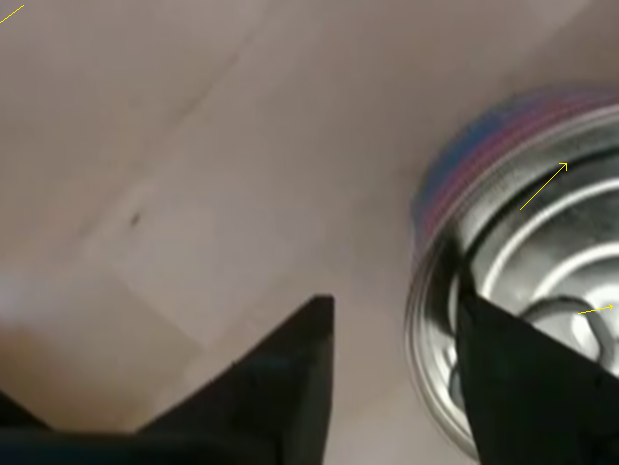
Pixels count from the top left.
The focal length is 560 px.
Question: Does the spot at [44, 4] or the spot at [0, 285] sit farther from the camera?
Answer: the spot at [0, 285]

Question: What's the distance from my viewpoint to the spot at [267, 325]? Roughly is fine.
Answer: 15 cm

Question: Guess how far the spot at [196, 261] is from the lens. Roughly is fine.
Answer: 14 cm

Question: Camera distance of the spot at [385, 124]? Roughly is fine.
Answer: 13 cm

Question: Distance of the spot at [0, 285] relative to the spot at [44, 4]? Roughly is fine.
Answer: 7 cm

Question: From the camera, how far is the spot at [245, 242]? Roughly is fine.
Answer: 14 cm

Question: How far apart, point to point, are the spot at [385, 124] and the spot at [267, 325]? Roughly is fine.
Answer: 6 cm

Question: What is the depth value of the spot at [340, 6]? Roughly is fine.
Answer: 12 cm

